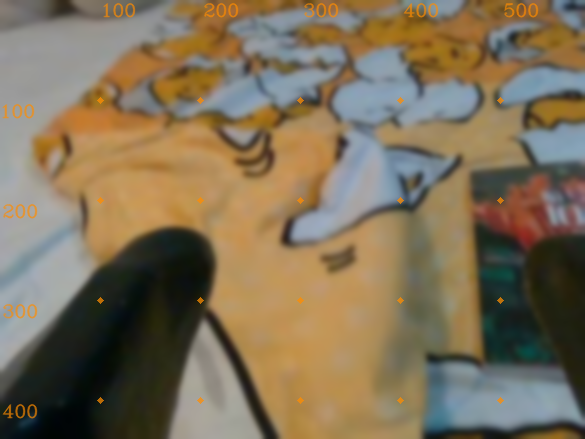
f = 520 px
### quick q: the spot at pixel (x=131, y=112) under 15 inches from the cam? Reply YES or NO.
NO.

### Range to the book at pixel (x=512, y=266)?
13.9 inches.

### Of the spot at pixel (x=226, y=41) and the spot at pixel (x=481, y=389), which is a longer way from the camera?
The spot at pixel (x=226, y=41).

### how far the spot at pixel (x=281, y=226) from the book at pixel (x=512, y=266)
6.5 inches.

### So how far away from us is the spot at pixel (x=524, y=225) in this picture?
15.1 inches.

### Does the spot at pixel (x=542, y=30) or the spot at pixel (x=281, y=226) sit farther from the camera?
The spot at pixel (x=542, y=30).

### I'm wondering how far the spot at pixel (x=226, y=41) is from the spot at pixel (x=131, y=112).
11.4 inches.

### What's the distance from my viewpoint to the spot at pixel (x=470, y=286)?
13.7 inches.

